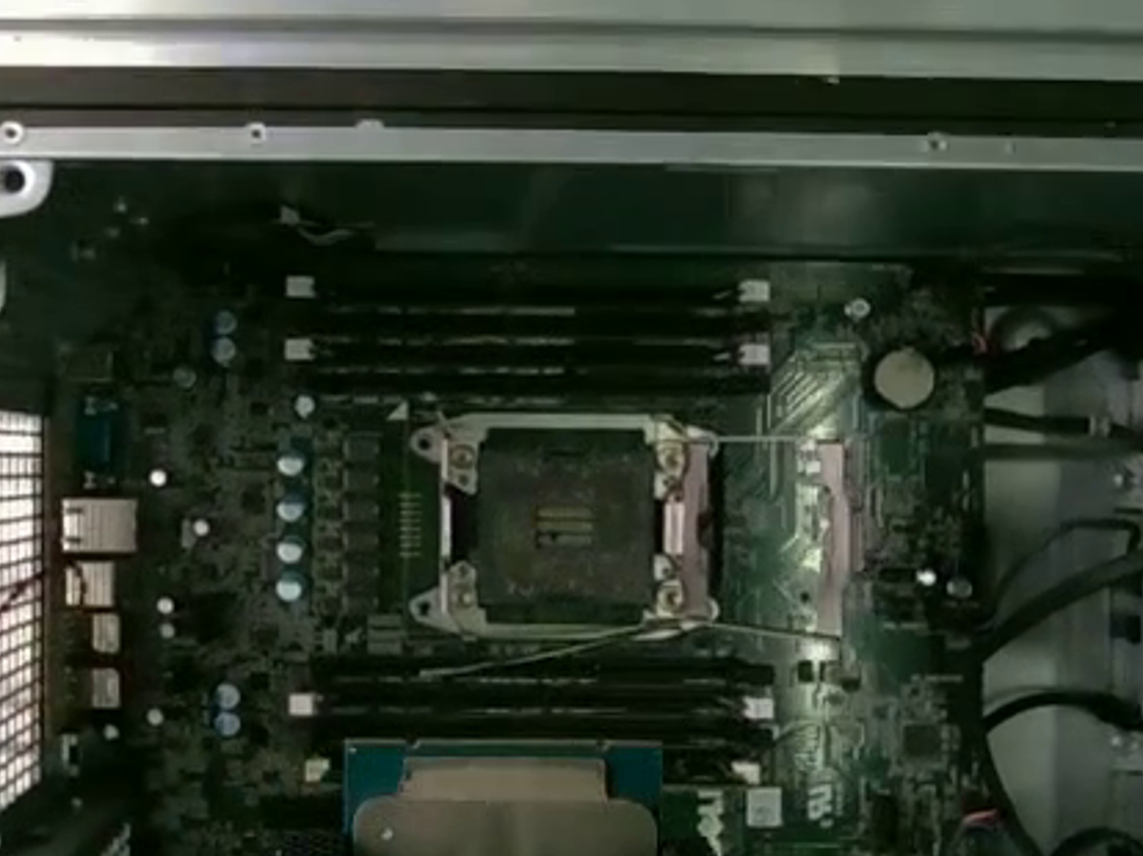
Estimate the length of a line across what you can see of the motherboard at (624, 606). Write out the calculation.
True span ~ 29.3 cm
Opposite edges: (68, 578), (956, 623)
Apparent span = sqrt((956 - 68)**2 + (623 - 578)**2) = 889 px
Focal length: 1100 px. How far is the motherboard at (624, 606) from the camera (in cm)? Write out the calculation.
Distance = focal length * true span / apparent span = 1100 * 29.3 / 889 = 36.3 cm
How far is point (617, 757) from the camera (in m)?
0.164
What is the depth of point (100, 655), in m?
0.355
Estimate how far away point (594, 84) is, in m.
0.219
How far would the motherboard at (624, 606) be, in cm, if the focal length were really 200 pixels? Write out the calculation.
Distance = focal length * true span / apparent span = 200 * 29.3 / 889 = 6.6 cm
